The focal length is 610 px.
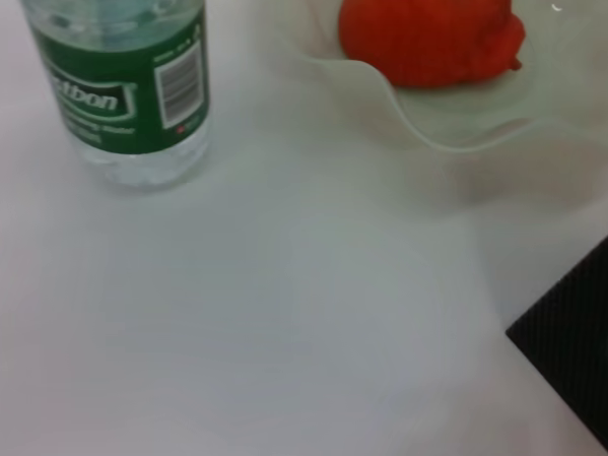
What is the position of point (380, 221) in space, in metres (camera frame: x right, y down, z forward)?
(0.033, -0.003, 0.265)

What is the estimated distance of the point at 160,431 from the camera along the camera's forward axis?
0.699ft

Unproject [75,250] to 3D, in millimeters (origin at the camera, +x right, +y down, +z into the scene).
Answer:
(-90, 9, 244)

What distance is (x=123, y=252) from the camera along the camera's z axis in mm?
246

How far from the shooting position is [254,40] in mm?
312

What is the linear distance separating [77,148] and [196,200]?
50 millimetres

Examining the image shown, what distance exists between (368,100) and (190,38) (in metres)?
0.116

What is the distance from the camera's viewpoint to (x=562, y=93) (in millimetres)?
308

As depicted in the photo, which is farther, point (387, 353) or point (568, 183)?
point (568, 183)

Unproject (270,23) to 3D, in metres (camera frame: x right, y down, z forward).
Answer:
(-0.017, -0.105, 0.319)

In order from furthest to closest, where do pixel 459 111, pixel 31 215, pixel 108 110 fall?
pixel 459 111
pixel 31 215
pixel 108 110

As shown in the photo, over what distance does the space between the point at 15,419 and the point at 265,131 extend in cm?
15.4

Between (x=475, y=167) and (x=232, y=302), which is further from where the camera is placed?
(x=475, y=167)

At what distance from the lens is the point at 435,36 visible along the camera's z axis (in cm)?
26.9

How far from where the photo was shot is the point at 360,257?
0.839 feet

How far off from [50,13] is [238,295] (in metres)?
0.117

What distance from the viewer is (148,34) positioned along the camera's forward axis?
7.52 inches

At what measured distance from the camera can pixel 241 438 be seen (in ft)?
0.704

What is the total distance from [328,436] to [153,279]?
3.51 inches

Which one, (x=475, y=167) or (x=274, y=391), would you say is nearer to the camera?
(x=274, y=391)

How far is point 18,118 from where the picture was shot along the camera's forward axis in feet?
0.896

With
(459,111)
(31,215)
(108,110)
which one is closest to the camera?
(108,110)

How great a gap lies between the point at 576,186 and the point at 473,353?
10.2 centimetres
